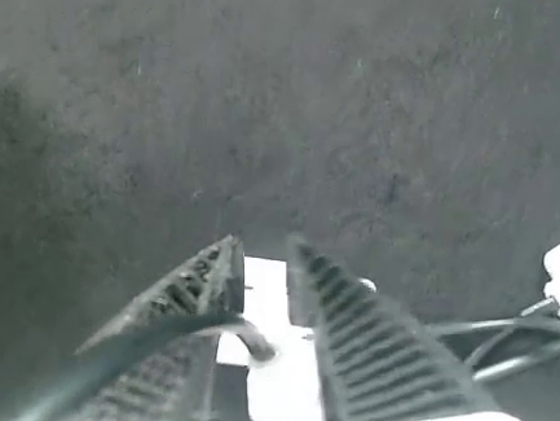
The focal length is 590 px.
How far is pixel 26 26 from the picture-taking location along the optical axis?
0.647ft

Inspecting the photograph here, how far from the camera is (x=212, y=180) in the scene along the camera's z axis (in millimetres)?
192

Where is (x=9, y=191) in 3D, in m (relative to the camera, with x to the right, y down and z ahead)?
(-0.083, -0.006, 0.185)

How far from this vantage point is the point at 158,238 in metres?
0.186

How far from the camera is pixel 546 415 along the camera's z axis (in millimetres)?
186

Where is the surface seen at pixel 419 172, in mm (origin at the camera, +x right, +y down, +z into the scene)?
(48, -13, 199)

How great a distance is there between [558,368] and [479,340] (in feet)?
0.091

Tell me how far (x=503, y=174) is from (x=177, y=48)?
12.1 centimetres

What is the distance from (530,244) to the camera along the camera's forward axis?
0.198 metres

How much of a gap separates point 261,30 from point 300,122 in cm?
3.7

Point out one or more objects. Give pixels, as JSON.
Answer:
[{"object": "white plug", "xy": [281, 395]}]

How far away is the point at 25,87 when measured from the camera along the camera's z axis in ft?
0.632

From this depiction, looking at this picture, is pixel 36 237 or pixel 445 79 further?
pixel 445 79

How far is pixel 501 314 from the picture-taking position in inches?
7.52

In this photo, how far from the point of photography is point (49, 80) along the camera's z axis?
194mm

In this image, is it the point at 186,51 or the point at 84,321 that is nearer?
the point at 84,321

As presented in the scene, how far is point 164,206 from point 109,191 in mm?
18
